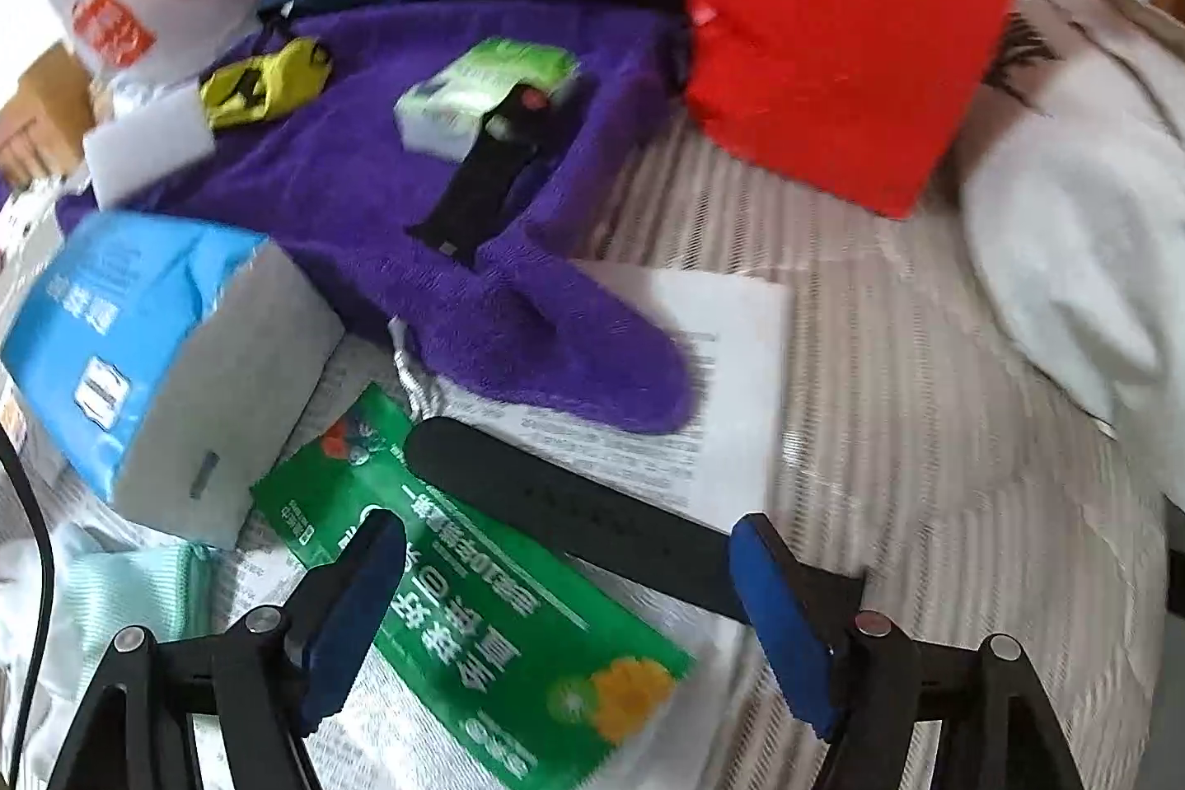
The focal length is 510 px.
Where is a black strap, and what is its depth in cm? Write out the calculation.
Location: (600, 516)
Opposite edges: (565, 554), (596, 482)
Apparent span = √((596 - 565)² + (554 - 482)²) = 78 px
True span ≈ 2.1 cm
Depth = focal length · true span / apparent span = 510 · 2.1 / 78 = 13.7 cm
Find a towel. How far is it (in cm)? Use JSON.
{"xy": [393, 193], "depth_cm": 19.5}
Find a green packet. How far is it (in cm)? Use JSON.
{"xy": [491, 607], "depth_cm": 11.5}
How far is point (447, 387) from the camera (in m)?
0.154
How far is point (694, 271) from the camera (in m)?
0.173
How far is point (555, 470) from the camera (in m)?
0.134
